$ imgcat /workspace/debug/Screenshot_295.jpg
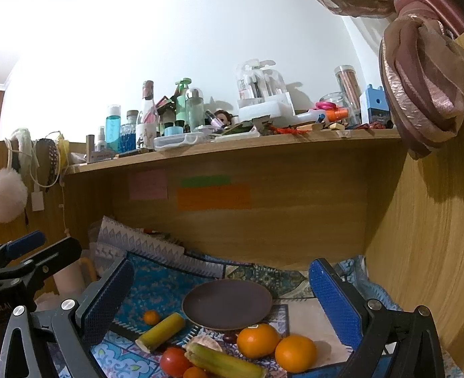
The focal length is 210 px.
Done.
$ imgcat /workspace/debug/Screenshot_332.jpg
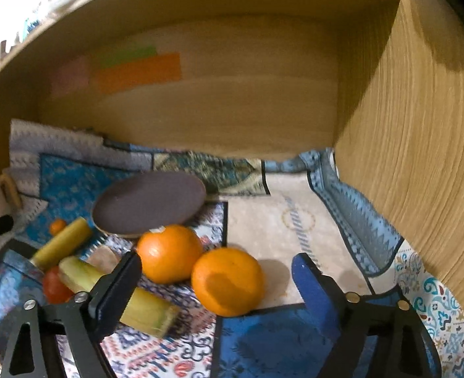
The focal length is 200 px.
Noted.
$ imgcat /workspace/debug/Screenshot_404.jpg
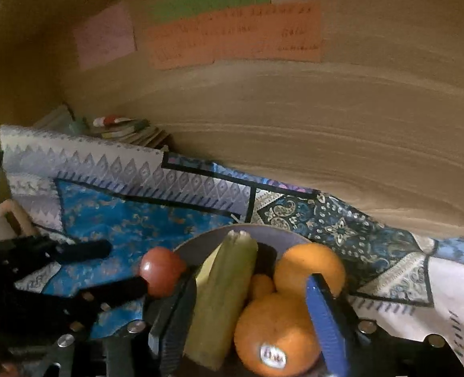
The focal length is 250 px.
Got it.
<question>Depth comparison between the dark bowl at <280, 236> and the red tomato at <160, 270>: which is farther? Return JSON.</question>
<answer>{"value": "dark bowl"}</answer>
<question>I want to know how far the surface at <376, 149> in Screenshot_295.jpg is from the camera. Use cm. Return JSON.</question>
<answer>{"value_cm": 37.7}</answer>
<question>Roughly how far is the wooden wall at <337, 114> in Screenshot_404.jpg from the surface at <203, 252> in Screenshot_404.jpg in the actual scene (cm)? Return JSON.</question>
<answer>{"value_cm": 20.8}</answer>
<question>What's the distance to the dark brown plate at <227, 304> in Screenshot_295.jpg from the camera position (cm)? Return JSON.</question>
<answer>{"value_cm": 40.7}</answer>
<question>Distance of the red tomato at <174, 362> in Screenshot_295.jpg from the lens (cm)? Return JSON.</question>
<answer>{"value_cm": 20.1}</answer>
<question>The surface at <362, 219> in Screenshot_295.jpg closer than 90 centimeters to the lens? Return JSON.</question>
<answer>{"value": true}</answer>
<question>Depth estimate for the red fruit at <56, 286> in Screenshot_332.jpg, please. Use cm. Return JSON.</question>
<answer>{"value_cm": 12.0}</answer>
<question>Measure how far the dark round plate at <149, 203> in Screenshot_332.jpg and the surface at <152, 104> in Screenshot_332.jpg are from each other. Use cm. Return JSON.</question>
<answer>{"value_cm": 21.3}</answer>
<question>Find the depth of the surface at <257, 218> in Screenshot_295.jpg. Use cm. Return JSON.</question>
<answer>{"value_cm": 52.7}</answer>
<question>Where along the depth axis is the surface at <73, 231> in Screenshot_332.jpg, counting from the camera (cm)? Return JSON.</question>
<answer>{"value_cm": 21.5}</answer>
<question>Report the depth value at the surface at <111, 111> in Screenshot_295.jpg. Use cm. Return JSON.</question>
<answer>{"value_cm": 47.0}</answer>
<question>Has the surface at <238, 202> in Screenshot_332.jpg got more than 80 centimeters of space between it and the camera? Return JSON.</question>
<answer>{"value": false}</answer>
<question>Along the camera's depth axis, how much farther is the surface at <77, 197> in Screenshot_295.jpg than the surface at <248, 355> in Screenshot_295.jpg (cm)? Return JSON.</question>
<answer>{"value_cm": 24.0}</answer>
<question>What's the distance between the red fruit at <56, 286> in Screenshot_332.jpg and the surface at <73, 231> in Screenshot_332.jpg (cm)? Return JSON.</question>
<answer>{"value_cm": 11.5}</answer>
